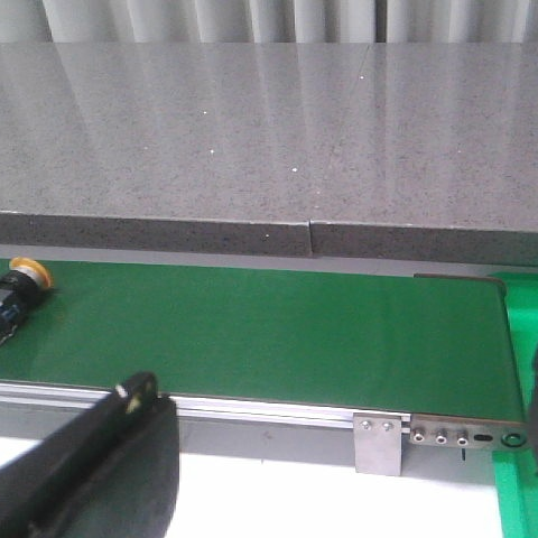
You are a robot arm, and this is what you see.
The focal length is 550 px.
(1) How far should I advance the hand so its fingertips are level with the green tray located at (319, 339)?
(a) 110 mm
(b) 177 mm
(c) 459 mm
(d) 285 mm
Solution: (d)
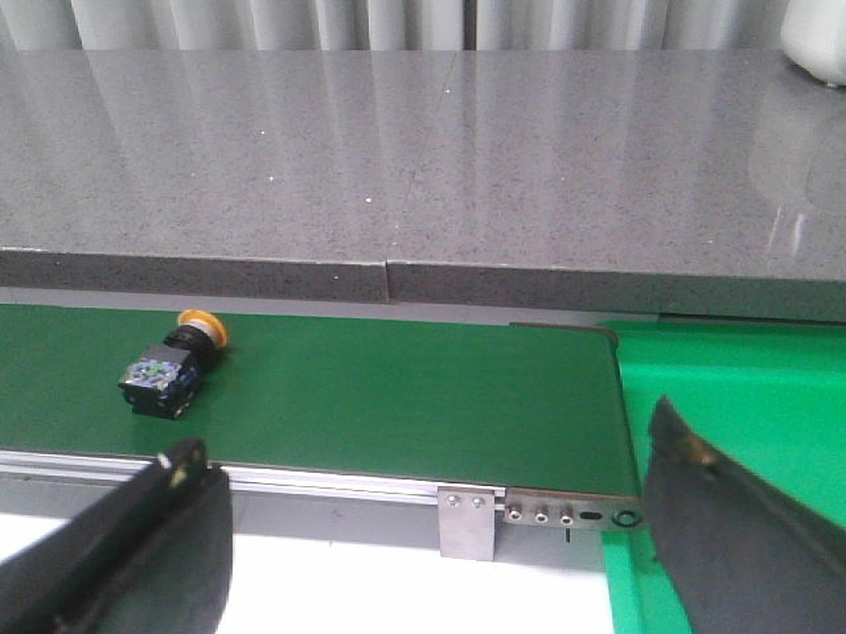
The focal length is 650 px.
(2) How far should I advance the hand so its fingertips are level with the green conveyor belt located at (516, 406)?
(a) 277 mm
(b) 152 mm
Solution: (a)
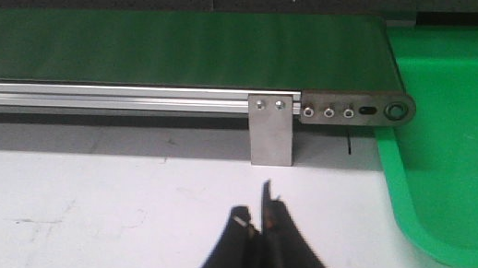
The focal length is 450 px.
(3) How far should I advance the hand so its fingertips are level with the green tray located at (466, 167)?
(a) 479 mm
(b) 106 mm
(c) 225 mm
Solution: (c)
